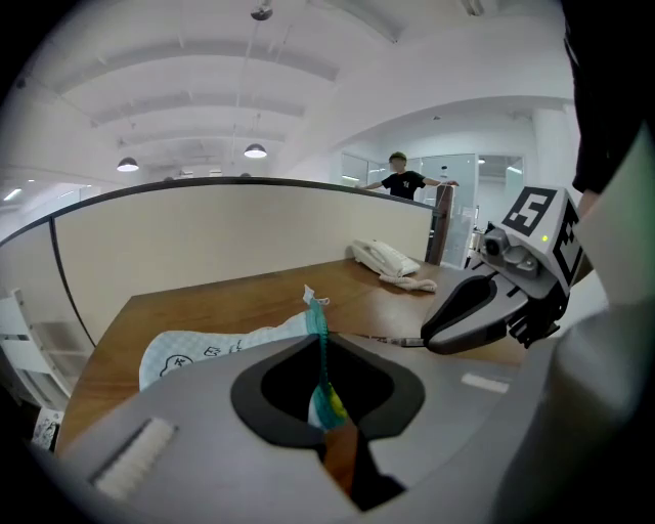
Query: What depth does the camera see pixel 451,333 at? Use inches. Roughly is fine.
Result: About 4in
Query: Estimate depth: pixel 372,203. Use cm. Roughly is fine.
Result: About 61cm
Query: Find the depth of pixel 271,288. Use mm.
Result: About 366mm
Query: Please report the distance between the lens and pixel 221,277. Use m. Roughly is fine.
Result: About 0.38m
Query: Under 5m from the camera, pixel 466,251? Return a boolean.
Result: True
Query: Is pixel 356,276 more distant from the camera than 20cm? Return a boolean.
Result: True
